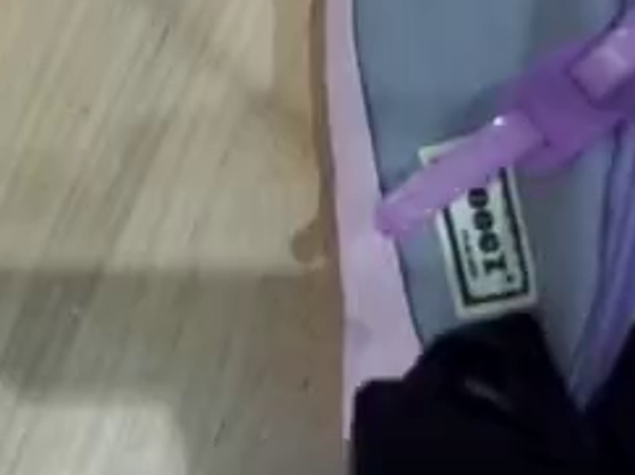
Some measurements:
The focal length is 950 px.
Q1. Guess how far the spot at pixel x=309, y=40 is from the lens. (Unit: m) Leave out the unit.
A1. 0.267

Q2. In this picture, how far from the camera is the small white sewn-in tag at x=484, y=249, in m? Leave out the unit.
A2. 0.192

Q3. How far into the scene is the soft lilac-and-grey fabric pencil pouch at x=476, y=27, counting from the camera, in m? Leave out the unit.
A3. 0.191

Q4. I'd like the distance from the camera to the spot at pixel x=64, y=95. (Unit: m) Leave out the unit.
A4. 0.253

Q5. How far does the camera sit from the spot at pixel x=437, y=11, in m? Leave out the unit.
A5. 0.196

